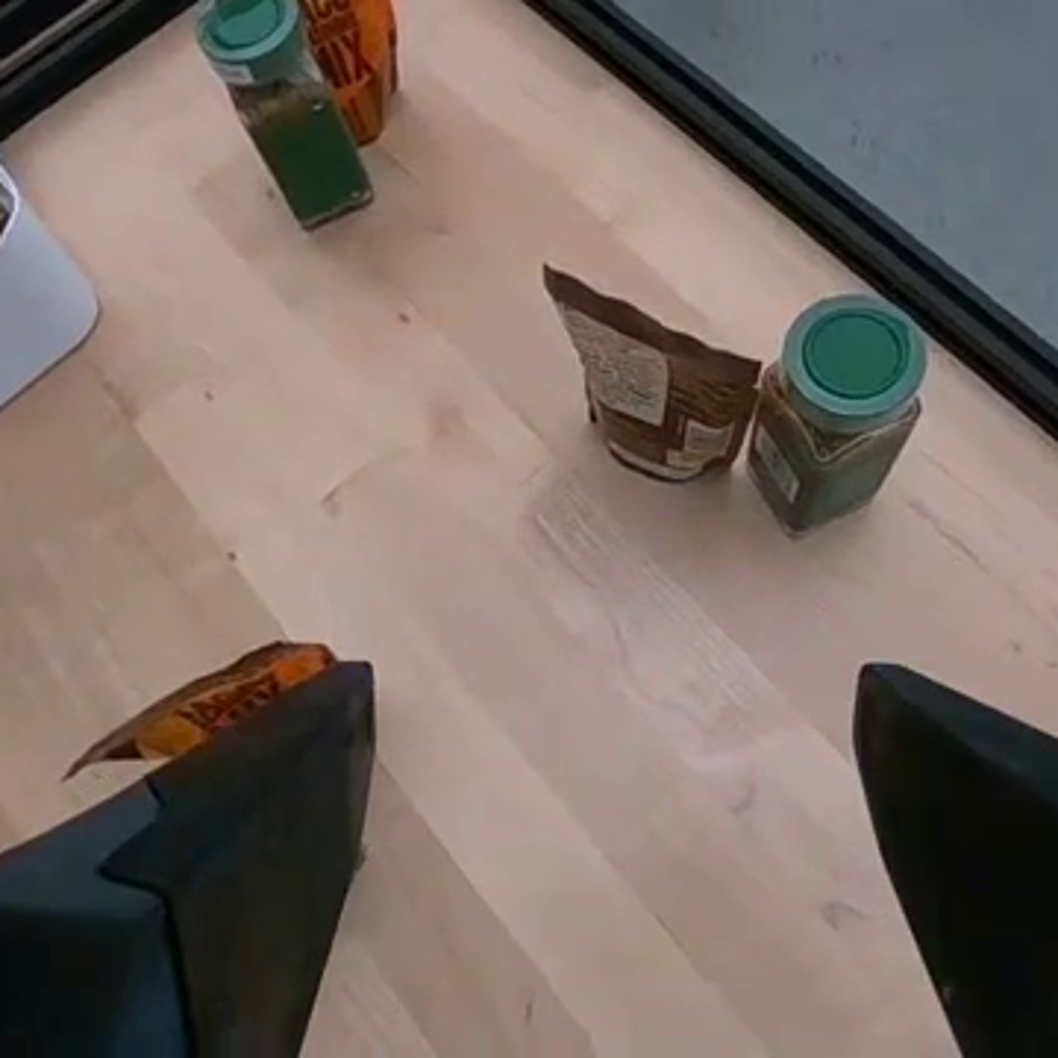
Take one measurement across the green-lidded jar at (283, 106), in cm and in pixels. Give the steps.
Actual span ≈ 4.0 cm
Edges: (245, 123), (329, 88)
Span in the image = √((329 - 245)² + (123 - 88)²) = 91 px
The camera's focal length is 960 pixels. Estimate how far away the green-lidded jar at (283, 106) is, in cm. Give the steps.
Distance from the camera = focal length · actual span / span in the image = 960 · 4.0 / 91 = 42.2 cm
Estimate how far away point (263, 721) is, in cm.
8.7
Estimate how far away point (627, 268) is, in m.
0.452
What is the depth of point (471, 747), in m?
0.387
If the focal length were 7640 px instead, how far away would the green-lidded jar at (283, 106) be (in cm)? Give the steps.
Distance from the camera = focal length · actual span / span in the image = 7640 · 4.0 / 91 = 335.8 cm
